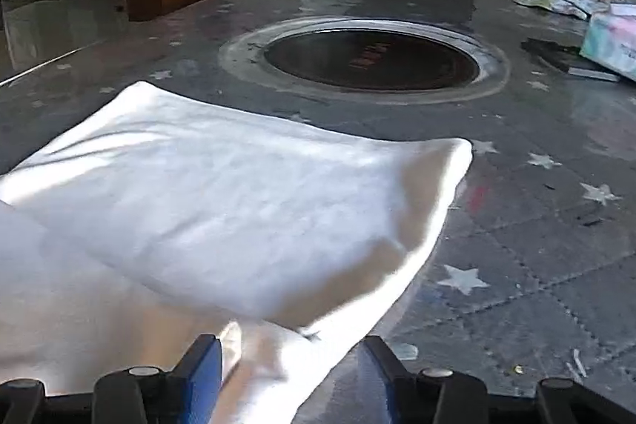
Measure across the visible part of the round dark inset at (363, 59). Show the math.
Real span ≈ 22.8 cm
Endpoints: (264, 54), (477, 65)
Span in the image = √((477 − 264)² + (65 − 54)²) = 213 px
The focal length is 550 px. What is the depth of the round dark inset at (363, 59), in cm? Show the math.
Depth = focal length × real span ÷ span in the image = 550 × 22.8 ÷ 213 = 58.9 cm
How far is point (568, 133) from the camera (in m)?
0.409
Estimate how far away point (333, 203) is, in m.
0.312
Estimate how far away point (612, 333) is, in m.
0.226
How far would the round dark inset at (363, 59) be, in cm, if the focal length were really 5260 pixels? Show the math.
Depth = focal length × real span ÷ span in the image = 5260 × 22.8 ÷ 213 = 563.0 cm
